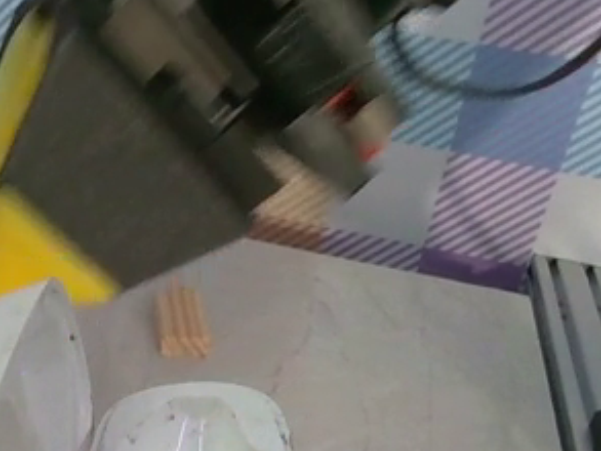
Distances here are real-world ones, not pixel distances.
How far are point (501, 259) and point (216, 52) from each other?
591 mm

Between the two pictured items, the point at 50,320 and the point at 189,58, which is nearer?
the point at 50,320

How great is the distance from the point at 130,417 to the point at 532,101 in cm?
62.3

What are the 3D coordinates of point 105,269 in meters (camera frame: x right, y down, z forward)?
(-0.041, 0.009, 0.168)

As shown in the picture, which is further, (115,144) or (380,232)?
(380,232)

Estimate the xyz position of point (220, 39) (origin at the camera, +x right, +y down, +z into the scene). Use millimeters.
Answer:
(-16, -37, 162)

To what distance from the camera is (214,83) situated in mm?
167

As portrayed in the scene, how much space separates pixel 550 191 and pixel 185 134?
57.2 centimetres

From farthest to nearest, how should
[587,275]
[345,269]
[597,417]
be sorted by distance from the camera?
[587,275] → [345,269] → [597,417]

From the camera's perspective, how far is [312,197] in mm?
719

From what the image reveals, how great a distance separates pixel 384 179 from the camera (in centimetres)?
70.4

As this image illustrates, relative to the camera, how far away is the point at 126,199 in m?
0.164

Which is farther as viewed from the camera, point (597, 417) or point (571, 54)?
point (571, 54)

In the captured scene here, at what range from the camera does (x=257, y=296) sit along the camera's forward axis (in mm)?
580

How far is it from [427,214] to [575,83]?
15.2 cm

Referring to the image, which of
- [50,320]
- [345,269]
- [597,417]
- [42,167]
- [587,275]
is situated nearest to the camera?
[50,320]

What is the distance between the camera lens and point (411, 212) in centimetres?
71.4

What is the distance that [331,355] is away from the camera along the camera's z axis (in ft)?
1.745

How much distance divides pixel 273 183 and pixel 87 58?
49 millimetres

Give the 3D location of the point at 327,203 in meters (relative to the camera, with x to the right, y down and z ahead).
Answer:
(0.022, -0.018, 0.719)

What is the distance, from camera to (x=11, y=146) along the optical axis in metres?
0.154

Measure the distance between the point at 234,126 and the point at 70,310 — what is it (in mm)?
93

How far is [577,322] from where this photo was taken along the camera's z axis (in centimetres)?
62.1
